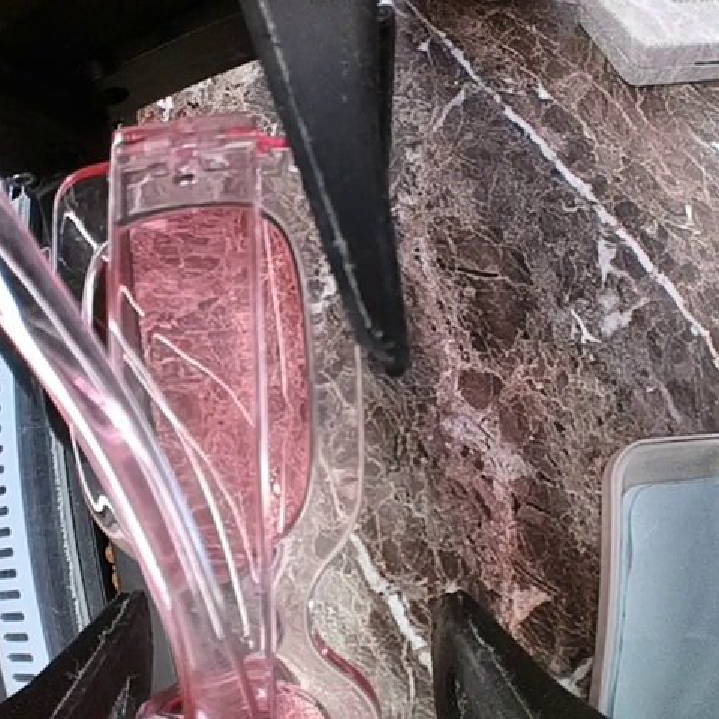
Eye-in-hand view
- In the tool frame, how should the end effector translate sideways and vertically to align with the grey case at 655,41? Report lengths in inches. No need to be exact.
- Go 7 inches to the right and 6 inches up.
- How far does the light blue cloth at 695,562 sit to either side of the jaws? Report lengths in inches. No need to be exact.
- It comes to 6 inches to the right.
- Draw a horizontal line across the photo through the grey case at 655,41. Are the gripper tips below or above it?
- In the photo, the gripper tips are below the grey case at 655,41.
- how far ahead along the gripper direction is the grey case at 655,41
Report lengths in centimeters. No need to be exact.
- That'd be 16 centimeters.
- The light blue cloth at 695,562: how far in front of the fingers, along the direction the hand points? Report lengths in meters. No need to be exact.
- 0.03 meters ahead.
